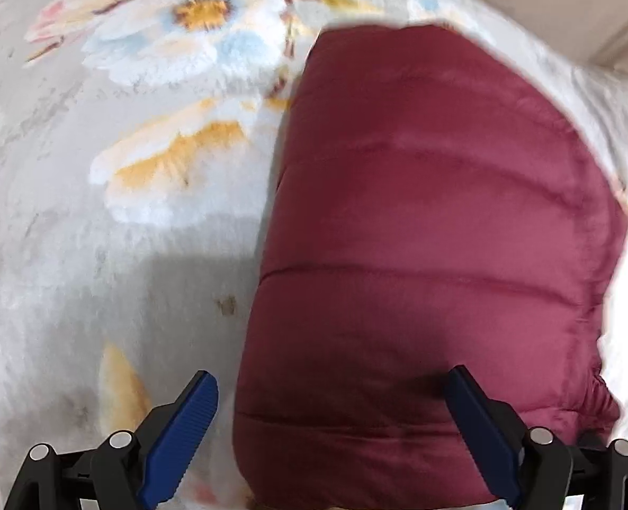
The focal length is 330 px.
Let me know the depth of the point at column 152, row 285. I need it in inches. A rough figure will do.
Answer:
I'd say 8 in.
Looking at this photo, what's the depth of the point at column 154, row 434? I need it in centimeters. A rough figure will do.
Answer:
Somewhere near 7 cm.
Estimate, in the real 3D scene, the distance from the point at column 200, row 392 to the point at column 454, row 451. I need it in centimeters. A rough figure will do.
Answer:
10 cm or so.
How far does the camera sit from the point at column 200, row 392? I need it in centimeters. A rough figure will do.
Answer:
The depth is 10 cm.
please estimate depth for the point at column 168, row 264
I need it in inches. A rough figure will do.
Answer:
Roughly 8 in from the viewpoint.
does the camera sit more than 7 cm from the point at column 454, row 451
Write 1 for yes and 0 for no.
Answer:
1
